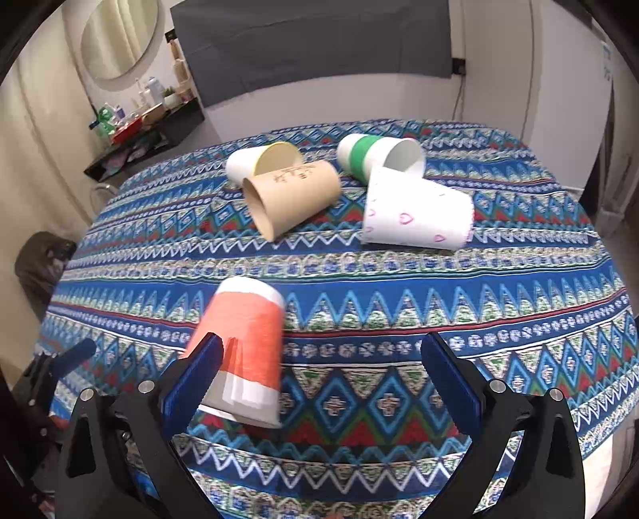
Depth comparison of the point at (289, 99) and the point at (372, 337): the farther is the point at (289, 99).
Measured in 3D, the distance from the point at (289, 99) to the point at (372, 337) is 1.079 metres.
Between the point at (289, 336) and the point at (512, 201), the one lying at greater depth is the point at (512, 201).
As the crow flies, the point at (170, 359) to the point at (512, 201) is 0.432 metres.
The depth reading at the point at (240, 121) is 0.984 metres.
